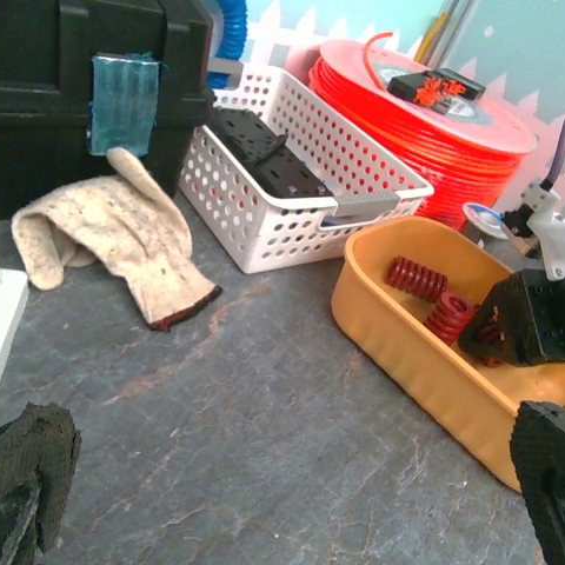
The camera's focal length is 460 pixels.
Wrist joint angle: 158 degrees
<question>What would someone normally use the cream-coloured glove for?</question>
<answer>It is normally worn to protect the hand during manual work.</answer>
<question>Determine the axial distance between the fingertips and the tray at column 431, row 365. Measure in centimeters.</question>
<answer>19.6</answer>
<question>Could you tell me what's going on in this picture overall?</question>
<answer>A dark grey, veined surface holds a worn work glove, a white perforated basket with black parts in it, and an orange bin with red coil springs. Behind them are a black case and a large spool of bright red-orange tubing or cord. Dark gripper fingers show at the lower corners.</answer>
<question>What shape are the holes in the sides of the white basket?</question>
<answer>Small and round</answer>
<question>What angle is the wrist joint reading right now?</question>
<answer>158 degrees</answer>
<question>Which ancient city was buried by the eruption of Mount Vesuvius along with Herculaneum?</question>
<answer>Pompeii</answer>
